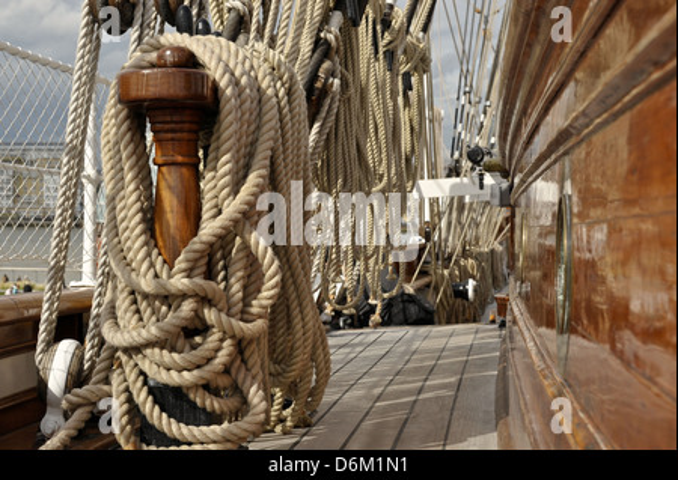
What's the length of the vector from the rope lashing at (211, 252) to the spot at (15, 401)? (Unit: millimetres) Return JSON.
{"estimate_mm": 730}
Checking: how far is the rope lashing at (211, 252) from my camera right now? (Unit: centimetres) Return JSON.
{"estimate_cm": 196.0}
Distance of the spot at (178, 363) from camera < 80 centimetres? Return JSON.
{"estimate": false}
